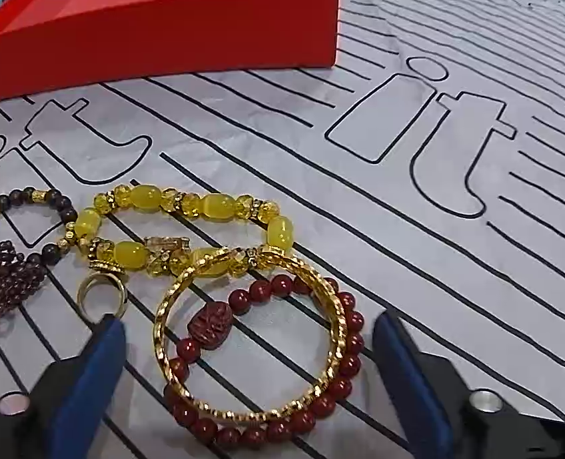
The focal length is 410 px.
### Distance between the grey striped sheet located at (480, 273) and the red tray located at (180, 28) please
Tell me briefly.
They're about 18.5 cm apart.

### Tell me the distance from the viewpoint to the point at (23, 334). Tell me briefly.
It's about 13.4 cm away.

### Estimate how far from the lens the red tray located at (180, 28) is. Tell me briefly.
Depth: 19.5 cm.

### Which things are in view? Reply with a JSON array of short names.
["yellow beaded bracelet", "dark red beaded bracelet", "gold bangle", "gold ring", "dark beaded jewellery", "red box-like object", "pale cloth with black lines", "gripper fingers"]

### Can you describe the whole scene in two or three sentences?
Several pieces of jewellery, including beaded bracelets, a ring and a bangle, lie on a pale cloth printed with black lines and outlined letters. A red object sits at the top left. The two dark blue fingers of a gripper reach in from the bottom of the view.

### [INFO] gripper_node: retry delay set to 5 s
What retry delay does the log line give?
5 s

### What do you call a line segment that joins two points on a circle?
A line segment joining two points on a circle is called a chord.

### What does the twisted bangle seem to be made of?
Gold-coloured metal

### Which would the camera see as farther away: the grey striped sheet located at (480, 273) or the point at (308, 17)? Tell me briefly.
The point at (308, 17) sits farther back.

